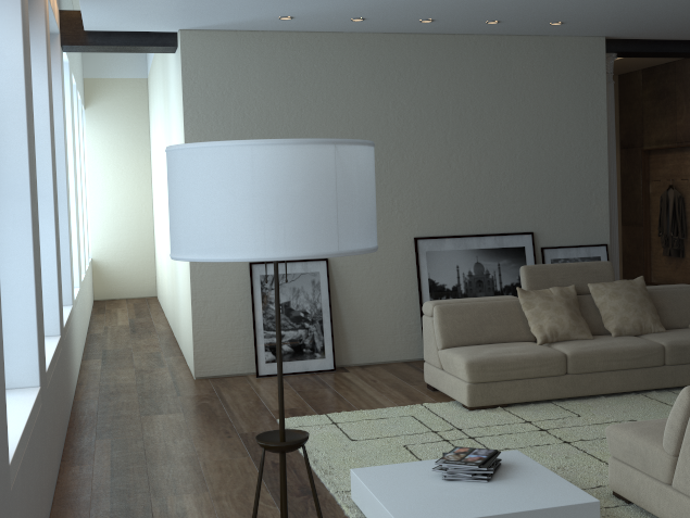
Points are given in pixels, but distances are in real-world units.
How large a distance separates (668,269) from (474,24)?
4911 millimetres

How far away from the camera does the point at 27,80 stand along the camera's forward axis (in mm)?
4749

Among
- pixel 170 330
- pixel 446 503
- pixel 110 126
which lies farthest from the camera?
pixel 110 126

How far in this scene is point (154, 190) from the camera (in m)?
14.7

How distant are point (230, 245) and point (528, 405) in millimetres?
4288

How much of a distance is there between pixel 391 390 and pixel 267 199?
4.85m

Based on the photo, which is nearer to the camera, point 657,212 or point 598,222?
point 598,222

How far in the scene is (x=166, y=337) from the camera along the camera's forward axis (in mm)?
11073

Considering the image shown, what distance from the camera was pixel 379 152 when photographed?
8.68 m

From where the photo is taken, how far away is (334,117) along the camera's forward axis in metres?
8.57

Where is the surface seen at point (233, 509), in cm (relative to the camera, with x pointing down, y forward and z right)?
(125, 487, -55)

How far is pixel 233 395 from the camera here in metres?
7.65

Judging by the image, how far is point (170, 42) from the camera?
8494mm

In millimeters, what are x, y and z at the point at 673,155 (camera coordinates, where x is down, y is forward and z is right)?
(-1247, 11423, 3965)

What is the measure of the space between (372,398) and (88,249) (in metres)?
7.74

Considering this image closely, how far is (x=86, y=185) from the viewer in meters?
15.3

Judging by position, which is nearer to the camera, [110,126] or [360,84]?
[360,84]

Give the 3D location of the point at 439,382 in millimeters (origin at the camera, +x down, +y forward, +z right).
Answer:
(929, 7230, 711)

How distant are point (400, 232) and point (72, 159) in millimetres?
3639

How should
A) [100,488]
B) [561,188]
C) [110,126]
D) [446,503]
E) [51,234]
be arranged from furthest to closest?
[110,126] > [561,188] > [51,234] > [100,488] > [446,503]

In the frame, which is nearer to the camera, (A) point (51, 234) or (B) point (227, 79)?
(A) point (51, 234)

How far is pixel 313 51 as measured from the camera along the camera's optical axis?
8495 mm

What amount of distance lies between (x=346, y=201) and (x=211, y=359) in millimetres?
5633
